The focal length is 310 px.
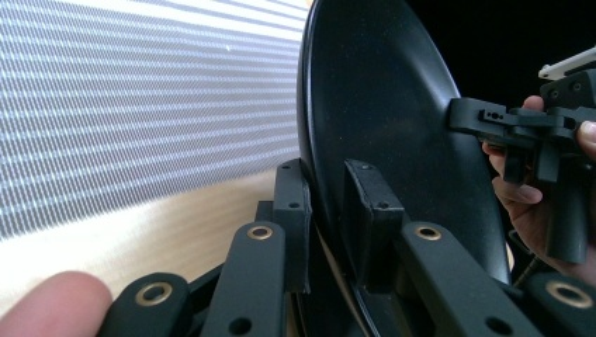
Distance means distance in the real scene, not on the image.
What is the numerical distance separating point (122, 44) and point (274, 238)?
0.712ft

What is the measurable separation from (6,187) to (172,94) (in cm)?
11.2

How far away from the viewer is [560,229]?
0.796ft

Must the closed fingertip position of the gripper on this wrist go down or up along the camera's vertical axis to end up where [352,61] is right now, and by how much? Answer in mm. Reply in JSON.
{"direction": "up", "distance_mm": 72}

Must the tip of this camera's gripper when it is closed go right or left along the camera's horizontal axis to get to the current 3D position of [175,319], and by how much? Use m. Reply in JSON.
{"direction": "left", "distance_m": 0.031}

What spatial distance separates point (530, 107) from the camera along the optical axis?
0.907ft

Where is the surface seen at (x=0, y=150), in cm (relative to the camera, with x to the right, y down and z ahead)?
(-14.4, -0.9, 14.7)

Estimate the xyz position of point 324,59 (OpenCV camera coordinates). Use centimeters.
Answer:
(1.4, -5.9, 16.6)

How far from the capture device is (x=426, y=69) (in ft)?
0.738

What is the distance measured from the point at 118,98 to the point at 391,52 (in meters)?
0.183

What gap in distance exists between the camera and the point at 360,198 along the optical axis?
8.2 cm

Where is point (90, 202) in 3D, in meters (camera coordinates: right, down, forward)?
(-0.109, 0.018, 0.159)

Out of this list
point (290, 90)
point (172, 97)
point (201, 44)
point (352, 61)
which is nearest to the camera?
point (352, 61)

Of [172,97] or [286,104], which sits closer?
[172,97]

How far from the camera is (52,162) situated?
0.516 feet

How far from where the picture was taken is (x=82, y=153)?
0.168m

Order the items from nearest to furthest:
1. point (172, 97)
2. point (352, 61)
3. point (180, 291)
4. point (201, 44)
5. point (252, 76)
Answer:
point (180, 291) < point (352, 61) < point (172, 97) < point (201, 44) < point (252, 76)

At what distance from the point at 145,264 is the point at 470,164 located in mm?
226

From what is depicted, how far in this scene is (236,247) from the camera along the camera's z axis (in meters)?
0.065

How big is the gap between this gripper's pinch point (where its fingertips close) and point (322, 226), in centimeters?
2.3

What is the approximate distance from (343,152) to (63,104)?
0.529 ft

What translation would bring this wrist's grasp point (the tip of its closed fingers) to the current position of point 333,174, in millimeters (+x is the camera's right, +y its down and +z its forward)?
(7, -5, 30)

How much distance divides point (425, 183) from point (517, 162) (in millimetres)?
112

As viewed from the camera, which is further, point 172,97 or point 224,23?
point 224,23

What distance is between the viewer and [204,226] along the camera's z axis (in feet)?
0.630

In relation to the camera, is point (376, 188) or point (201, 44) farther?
point (201, 44)

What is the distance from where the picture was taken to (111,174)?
17.2 centimetres
